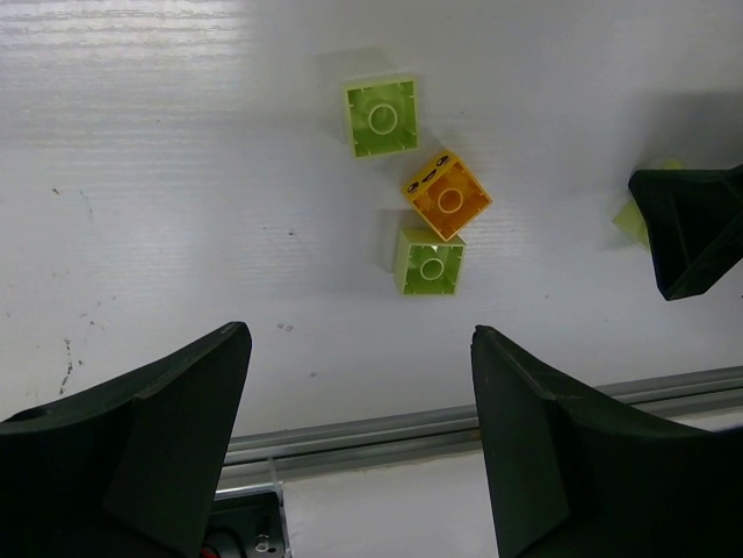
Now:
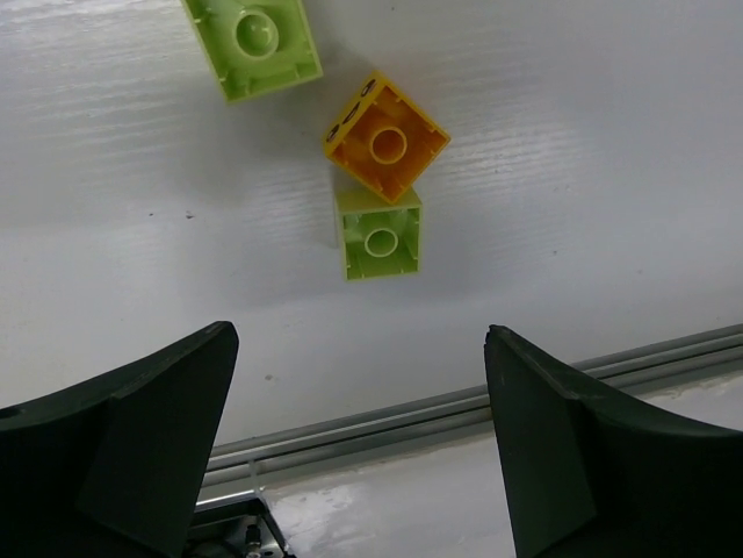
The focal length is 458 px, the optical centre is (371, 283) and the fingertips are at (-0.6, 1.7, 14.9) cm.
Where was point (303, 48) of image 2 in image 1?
[410, 130]
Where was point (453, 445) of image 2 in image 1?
[451, 457]
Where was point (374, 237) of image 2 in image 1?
[428, 264]
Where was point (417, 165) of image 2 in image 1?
[466, 217]
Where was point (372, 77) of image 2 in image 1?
[444, 154]
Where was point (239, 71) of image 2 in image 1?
[366, 139]
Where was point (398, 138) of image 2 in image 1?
[457, 197]
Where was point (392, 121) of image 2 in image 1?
[455, 185]
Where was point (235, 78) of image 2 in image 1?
[363, 143]
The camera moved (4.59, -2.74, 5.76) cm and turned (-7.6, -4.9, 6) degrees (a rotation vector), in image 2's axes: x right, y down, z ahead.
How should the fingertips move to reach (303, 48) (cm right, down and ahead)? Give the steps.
In image 1: (410, 130)
Lens distortion: small
With the camera's turn undone = (410, 130) rotated by (7.6, 4.9, -6) degrees = (432, 51)
Disparity in x = 432 − 303 = 129 px
Pixels from centre = 432 − 371 = 61 px
Depth = (focal length × move right − pixels from centre × move ahead) ÷ disparity = (458 × 4.59 − 61 × 5.76) ÷ 129 = (2102.22 − 351.36) ÷ 129 = 1750.86 ÷ 129 = 13.6 cm
Right of the camera = (x − centre x) × depth ÷ focal length = (303 − 371) × 13.6 ÷ 458 = -2.0 cm
Down from the camera = (y − centre y) × depth ÷ focal length = (48 − 283) × 13.6 ÷ 458 = -7.0 cm
Offset = (right, down, depth) − fingertips = (-2.0, -7.0, 13.6) − (-0.6, 1.7, 14.9) = (-1.4, -8.7, -1.3) cm
Between the fingers? no
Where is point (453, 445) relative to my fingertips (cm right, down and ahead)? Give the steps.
In image 1: (451, 457)
Lens distortion: small
With the camera's turn undone = (451, 457) rotated by (7.6, 4.9, -6) degrees = (503, 382)
Disparity in y = 382 − 445 = -63 px
Pixels from centre = 382 − 283 = 99 px
Depth = (focal length × move down − pixels from centre × move ahead) ÷ disparity = (458 × (-2.74) − 99 × 5.76) ÷ (-63) = (-1254.92 − 570.24) ÷ (-63) = -1825.16 ÷ (-63) = 29.0 cm
Right of the camera = (x − centre x) × depth ÷ focal length = (453 − 371) × 29.0 ÷ 458 = 5.2 cm
Down from the camera = (y − centre y) × depth ÷ focal length = (445 − 283) × 29.0 ÷ 458 = 10.3 cm
Offset = (right, down, depth) − fingertips = (5.2, 10.3, 29.0) − (-0.6, 1.7, 14.9) = (5.8, 8.6, 14.1) cm
Between the fingers? no
